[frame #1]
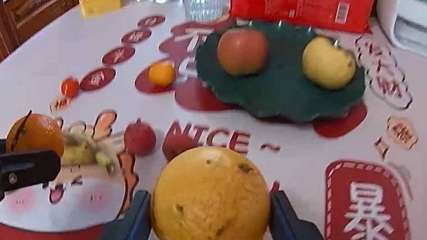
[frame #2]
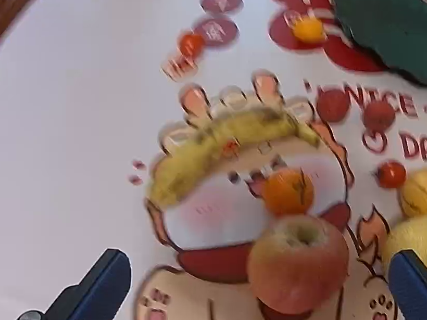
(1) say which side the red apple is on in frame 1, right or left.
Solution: left
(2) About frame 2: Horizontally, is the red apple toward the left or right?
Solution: right
